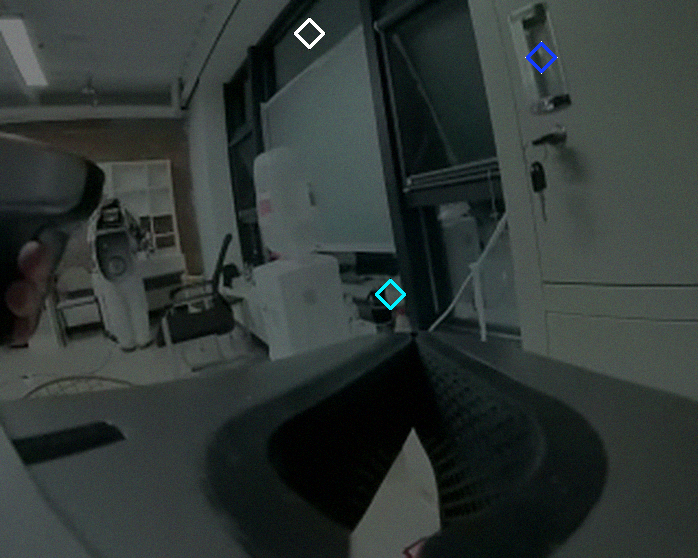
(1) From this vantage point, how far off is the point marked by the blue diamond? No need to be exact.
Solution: Roughly 0.2 metres
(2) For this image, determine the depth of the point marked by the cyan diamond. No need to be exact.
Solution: Roughly 1.8 metres
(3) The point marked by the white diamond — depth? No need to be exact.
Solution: Roughly 2.0 metres
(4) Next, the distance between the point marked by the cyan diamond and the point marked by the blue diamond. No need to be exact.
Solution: Roughly 1.6 metres
